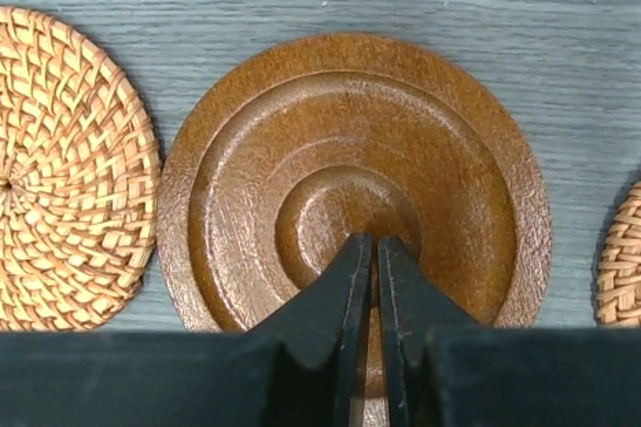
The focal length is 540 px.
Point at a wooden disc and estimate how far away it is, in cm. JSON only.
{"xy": [338, 135], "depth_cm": 14.4}
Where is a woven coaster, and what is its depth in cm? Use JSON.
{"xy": [54, 161], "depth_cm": 16.4}
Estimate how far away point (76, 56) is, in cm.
15.8
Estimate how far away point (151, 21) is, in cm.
15.9
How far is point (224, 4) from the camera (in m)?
0.155
